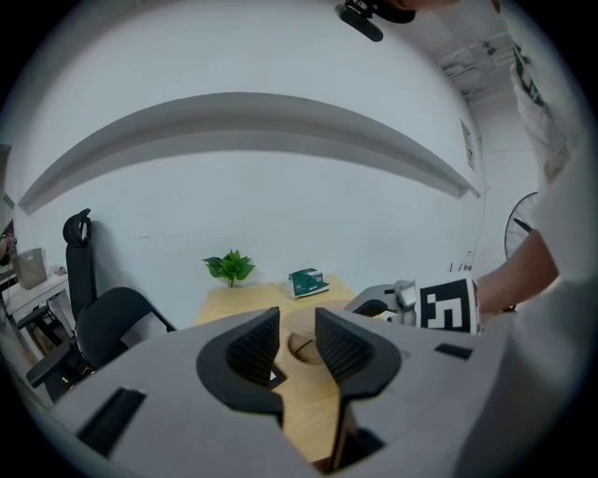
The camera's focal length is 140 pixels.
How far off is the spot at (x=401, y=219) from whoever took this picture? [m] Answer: 0.809 m
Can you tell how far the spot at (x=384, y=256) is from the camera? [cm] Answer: 82.0 cm
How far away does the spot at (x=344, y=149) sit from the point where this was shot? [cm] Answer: 62.2 cm
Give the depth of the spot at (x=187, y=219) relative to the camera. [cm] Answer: 50.3 cm
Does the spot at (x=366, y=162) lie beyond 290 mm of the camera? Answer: Yes
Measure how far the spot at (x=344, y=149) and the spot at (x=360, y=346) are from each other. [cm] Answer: 77.7 cm
